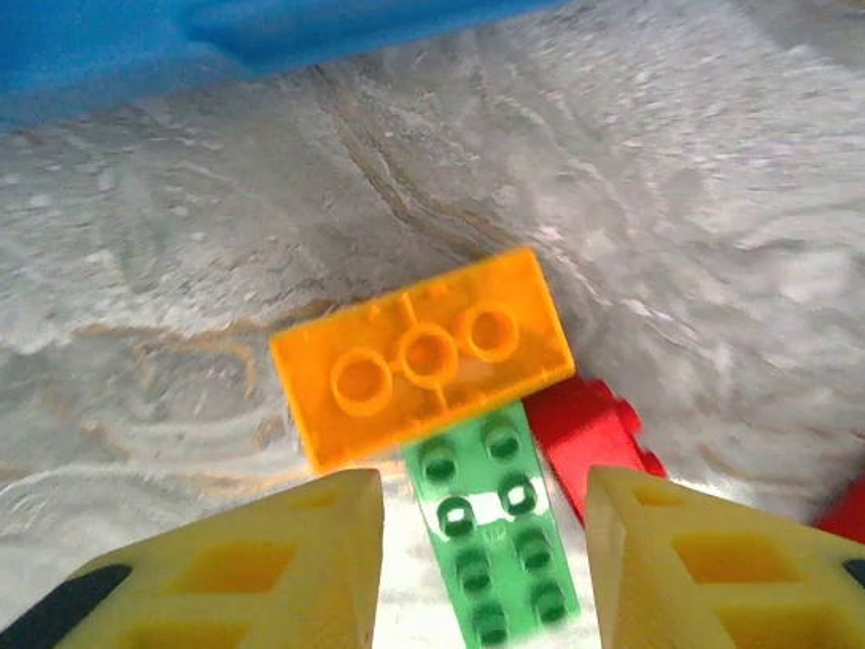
- width check, the orange lego at (428, 355) vs 2 centimeters: is it wider
- yes
- Estimate depth: the orange lego at (428, 355). Round it.
- 14 centimeters
- What is the length of the orange lego at (428, 355) at its widest or tallest, whichever is longer? Round it.
- 6 centimeters
- The green brick at (477, 481) and the orange lego at (428, 355): distance? Round it.
- 4 centimeters
- Find the distance between the green brick at (477, 481) and the camera. Round it.
- 15 centimeters
